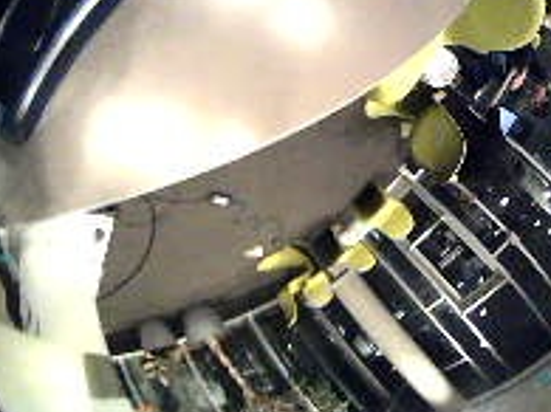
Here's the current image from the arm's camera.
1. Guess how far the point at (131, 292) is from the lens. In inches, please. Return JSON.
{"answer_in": 65.8}
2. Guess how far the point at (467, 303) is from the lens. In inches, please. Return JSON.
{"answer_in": 96.9}
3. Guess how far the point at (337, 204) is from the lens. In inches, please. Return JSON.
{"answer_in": 101.2}
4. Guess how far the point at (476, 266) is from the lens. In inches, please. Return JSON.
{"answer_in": 176.2}
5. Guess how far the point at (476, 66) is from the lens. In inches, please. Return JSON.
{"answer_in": 41.6}
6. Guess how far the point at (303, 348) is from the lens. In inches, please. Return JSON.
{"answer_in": 215.0}
